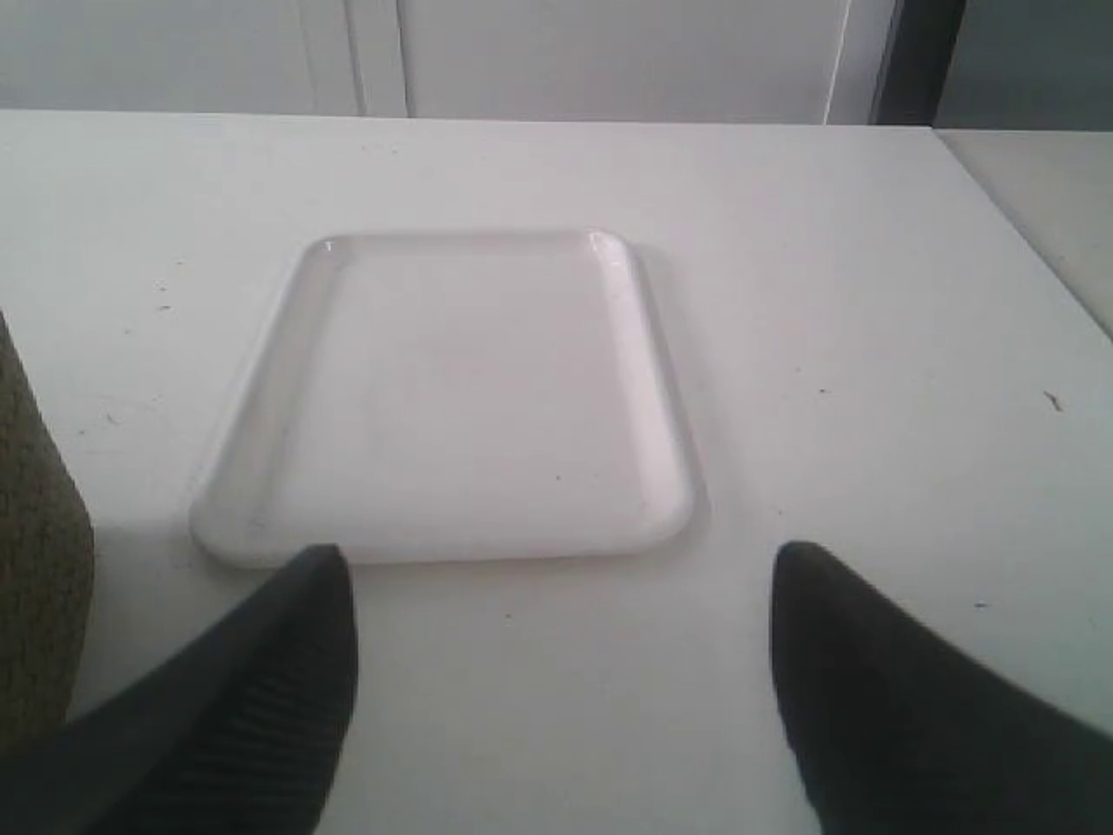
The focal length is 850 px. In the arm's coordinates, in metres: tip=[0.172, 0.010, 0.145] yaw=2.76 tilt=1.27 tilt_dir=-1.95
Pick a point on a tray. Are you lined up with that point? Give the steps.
Tray: pixel (456, 397)
Where the gripper would land if it went straight down: below the image
Offset right in the image ≈ -0.044 m
Offset up in the image ≈ 0.236 m
Image right, in the arm's axes = (cos(yaw), sin(yaw)) = (cos(2.76), sin(2.76)) = (-0.928, 0.372)
Image up, in the arm's axes = (-sin(yaw), cos(yaw)) = (-0.372, -0.928)
Move = offset right × image right + offset up × image up = -0.044 × (-0.928, 0.372) + 0.236 × (-0.372, -0.928) = (-0.047, -0.235) m
New position = tip + move = (0.172, 0.010) + (-0.047, -0.235) = (0.125, -0.225) m
Distance to move = √((-0.047)² + (-0.235)²) = 0.240 m
Lined up (within 0.02 m)? 0.240 ≥ 0.02, so no
